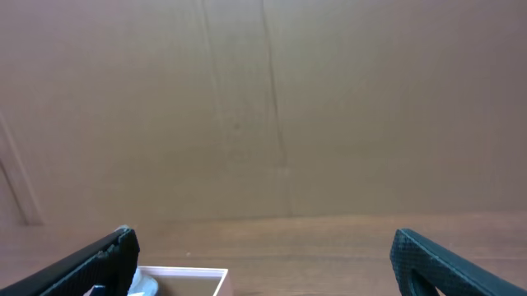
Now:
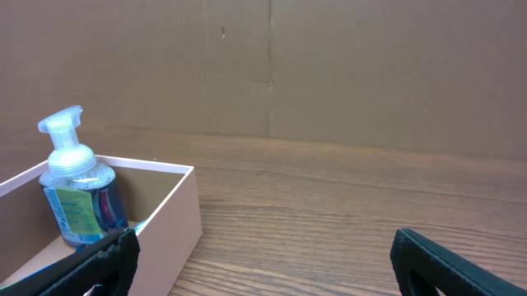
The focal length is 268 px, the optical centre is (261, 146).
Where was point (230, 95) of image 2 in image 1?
[251, 182]
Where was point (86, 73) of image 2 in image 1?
[122, 178]
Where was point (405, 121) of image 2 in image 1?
[421, 184]
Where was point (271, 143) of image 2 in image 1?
[295, 222]
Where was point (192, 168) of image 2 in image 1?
[226, 270]
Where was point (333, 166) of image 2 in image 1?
[360, 240]
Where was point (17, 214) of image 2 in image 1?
out of view
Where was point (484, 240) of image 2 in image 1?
out of view
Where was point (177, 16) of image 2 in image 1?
[197, 121]
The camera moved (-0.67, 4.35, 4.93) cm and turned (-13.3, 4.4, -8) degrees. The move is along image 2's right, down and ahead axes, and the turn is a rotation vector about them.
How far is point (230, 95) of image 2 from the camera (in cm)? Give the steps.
Match in image 1: (251, 182)
Lens distortion: small
With the camera's turn undone = (251, 182) rotated by (13.3, -4.4, 8) degrees = (230, 116)
Disparity in y = 116 - 95 = 21 px
Pixels from centre = 116 - 146 = -30 px
Depth = (focal length × move down - pixels from centre × move ahead) / disparity = (268 × 4.35 - (-30) × 4.93) / 21 = (1165.8 - (-147.9)) / 21 = 1313.7 / 21 = 62.6 cm
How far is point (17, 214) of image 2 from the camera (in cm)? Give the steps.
Match in image 1: out of view, so can't triangulate
Depth by eye ≈ 29.5 cm
